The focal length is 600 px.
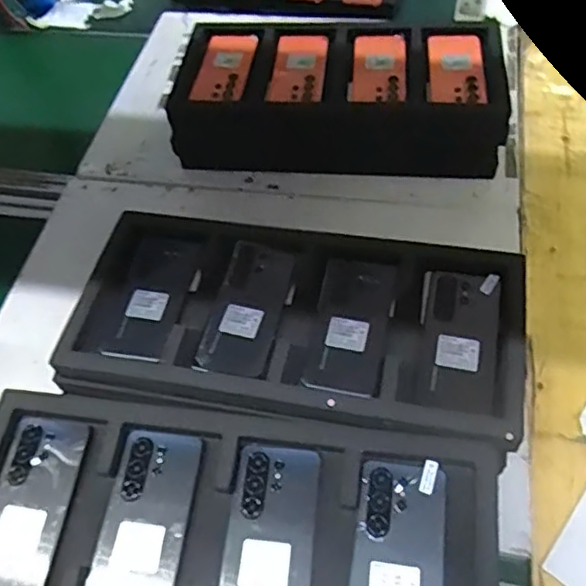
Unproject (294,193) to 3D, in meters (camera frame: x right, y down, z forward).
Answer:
(0.002, -0.149, 0.909)

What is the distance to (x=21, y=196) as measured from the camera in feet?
3.273

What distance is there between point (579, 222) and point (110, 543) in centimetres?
73.3

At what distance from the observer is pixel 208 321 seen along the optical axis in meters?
0.668

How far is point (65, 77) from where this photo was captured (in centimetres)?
134.6

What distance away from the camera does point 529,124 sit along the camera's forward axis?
0.963 metres

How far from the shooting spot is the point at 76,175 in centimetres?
97.6

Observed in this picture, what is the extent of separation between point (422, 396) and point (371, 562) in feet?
0.528

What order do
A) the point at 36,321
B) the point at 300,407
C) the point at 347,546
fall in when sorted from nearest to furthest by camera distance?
the point at 347,546 → the point at 300,407 → the point at 36,321

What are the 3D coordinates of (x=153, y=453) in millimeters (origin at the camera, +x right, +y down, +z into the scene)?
(-134, 154, 579)

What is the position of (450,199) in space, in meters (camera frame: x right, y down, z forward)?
(0.231, -0.137, 0.889)

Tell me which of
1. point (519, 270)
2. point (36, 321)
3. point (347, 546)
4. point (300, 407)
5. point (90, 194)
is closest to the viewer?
point (347, 546)

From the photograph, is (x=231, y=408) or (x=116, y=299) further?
(x=116, y=299)

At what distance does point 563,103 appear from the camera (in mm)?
988

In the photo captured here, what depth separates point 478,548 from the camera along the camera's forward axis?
51.0cm

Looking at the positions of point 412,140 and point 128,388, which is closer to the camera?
point 128,388

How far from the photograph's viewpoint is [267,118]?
0.881m

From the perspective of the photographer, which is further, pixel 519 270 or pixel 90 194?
pixel 90 194

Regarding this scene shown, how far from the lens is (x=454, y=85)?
2.821ft

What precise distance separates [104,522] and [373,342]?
12.30 inches

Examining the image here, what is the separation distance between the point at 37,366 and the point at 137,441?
0.293 metres

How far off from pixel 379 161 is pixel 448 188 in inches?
4.36

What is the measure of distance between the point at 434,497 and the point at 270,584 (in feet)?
0.523
